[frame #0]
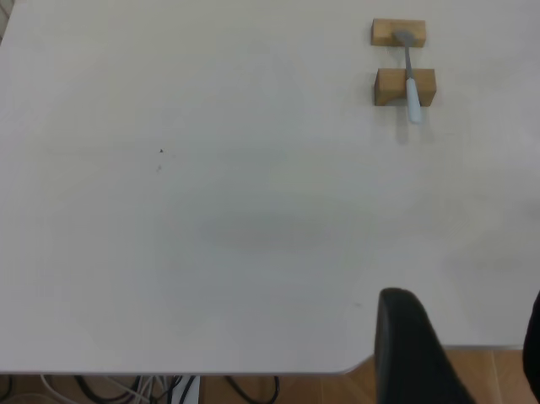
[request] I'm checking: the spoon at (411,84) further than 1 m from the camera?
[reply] No
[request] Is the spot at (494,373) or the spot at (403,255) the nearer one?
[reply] The spot at (403,255)
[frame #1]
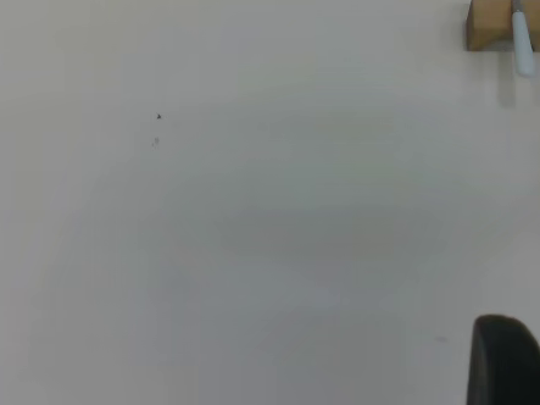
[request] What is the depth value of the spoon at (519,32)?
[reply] 0.537 m
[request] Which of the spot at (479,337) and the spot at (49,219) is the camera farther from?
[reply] The spot at (49,219)
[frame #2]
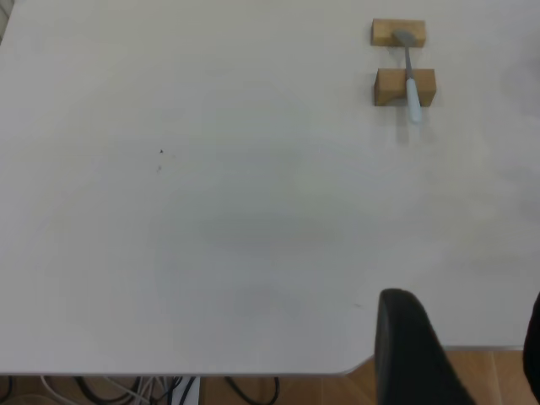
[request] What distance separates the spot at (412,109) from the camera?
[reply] 0.543 m
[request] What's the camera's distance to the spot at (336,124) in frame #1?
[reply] 0.549 m
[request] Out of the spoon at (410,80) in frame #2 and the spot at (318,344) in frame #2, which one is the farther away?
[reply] The spoon at (410,80) in frame #2
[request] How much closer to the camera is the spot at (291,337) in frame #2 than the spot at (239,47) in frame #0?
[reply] 0.150 m
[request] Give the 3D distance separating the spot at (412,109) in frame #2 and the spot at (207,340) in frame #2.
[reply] 0.312 m
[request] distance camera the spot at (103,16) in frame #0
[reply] 0.643 m
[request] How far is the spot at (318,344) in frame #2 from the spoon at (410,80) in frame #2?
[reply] 0.294 m
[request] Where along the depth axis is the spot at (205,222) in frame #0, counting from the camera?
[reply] 0.519 m
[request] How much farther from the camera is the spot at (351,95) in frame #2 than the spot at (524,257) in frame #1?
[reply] 0.093 m
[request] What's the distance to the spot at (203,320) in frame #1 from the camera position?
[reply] 0.493 m
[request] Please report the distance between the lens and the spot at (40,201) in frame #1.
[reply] 0.541 m
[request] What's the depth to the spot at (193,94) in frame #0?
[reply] 0.589 m
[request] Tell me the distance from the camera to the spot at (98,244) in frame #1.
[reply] 0.523 m
